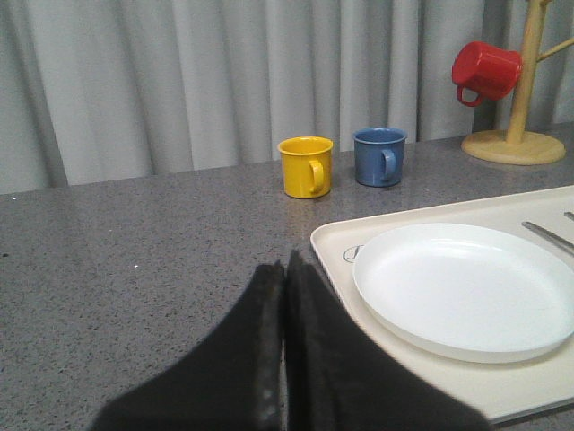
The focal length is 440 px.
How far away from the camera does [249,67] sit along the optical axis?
2.416 feet

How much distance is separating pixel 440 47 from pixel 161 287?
0.638 m

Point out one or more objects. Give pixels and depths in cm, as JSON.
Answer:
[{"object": "plate", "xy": [465, 286], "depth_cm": 40.8}]

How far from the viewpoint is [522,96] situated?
2.344 feet

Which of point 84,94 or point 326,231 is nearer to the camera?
point 326,231

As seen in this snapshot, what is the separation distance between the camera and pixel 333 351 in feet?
0.248

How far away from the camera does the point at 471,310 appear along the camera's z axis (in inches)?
14.90

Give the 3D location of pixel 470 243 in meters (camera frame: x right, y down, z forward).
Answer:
(0.191, 0.050, 0.462)

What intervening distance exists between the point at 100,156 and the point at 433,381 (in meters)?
0.614

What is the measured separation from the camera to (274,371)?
0.071 m

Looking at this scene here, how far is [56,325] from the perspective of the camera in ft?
1.314

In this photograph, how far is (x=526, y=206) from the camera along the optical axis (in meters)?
0.552

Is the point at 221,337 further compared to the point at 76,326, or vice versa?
the point at 76,326

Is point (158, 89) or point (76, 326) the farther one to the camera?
point (158, 89)

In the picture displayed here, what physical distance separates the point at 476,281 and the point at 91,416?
1.113ft

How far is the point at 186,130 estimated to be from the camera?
0.749 meters

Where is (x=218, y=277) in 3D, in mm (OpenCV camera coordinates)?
(-72, 85, 454)

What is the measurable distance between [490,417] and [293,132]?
576mm
